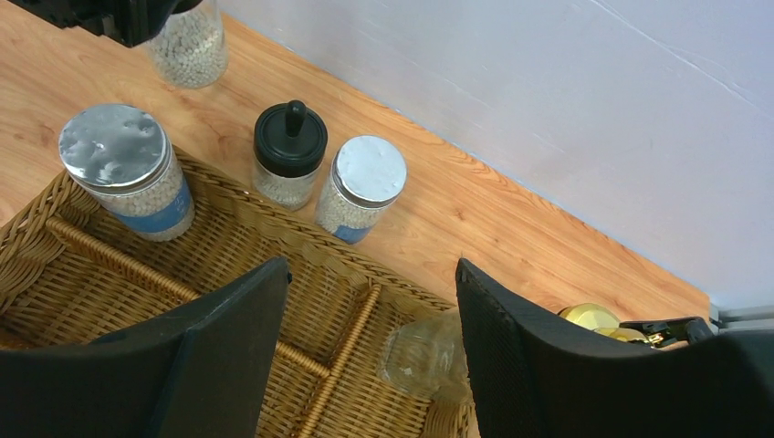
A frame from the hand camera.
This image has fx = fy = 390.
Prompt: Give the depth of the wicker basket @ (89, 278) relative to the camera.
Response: 0.340 meters

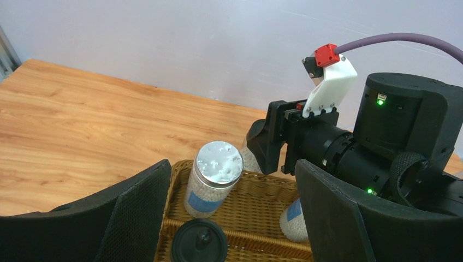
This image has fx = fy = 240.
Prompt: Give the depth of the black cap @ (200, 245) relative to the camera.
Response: 0.241 meters

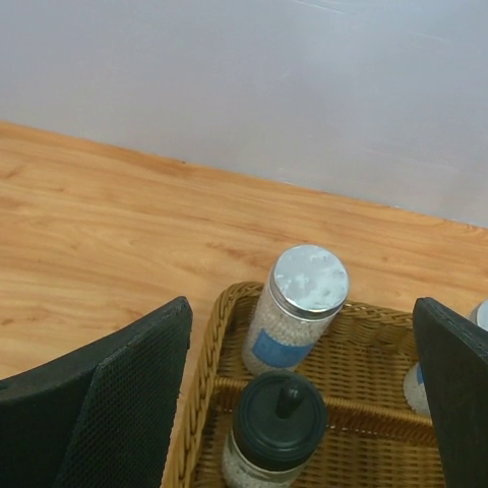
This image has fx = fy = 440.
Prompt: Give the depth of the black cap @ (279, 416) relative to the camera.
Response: 0.287 meters

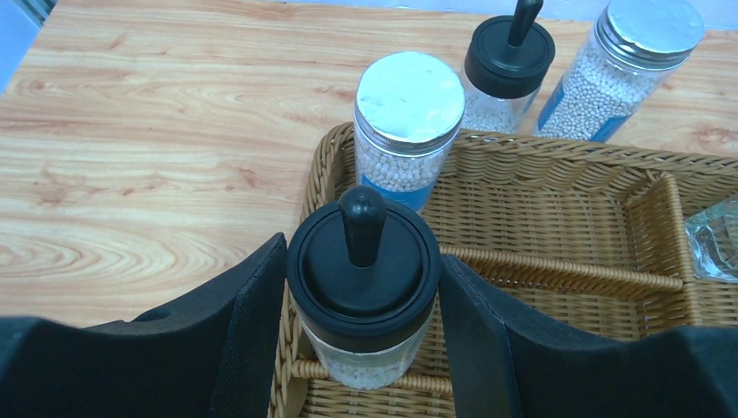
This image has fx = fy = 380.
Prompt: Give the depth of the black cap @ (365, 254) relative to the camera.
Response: 0.114 meters

